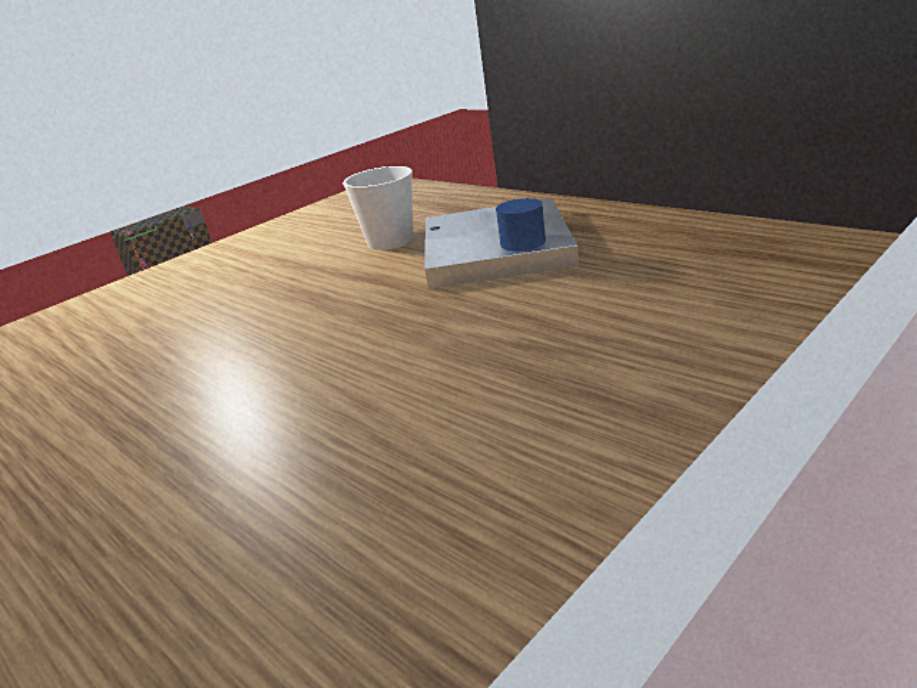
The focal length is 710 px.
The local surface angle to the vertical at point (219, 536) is 90°.
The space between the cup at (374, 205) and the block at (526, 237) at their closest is 0.6 in.
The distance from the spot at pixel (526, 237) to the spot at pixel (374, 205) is 8.7 in.
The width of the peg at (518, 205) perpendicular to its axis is 2.1 in.
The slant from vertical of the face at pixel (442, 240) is 90°.
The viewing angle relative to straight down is 62°.
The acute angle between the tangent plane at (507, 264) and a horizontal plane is 89°.
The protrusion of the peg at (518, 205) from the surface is 1.7 in.
